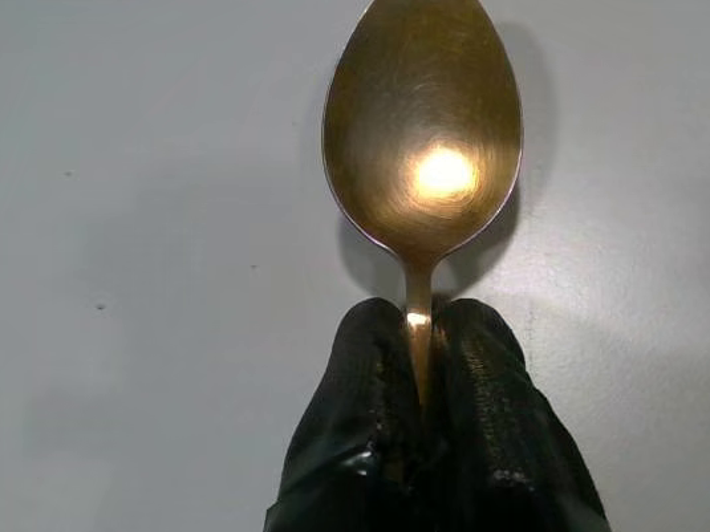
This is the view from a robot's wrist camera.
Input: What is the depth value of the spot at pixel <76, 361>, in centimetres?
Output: 13.1 centimetres
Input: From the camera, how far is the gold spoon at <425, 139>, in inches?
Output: 4.3 inches
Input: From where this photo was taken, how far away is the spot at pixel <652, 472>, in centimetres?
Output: 9.1 centimetres
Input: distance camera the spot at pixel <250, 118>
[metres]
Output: 0.140 metres
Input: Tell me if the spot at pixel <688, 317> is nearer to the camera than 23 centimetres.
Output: yes
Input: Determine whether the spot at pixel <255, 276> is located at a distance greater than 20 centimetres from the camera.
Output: no
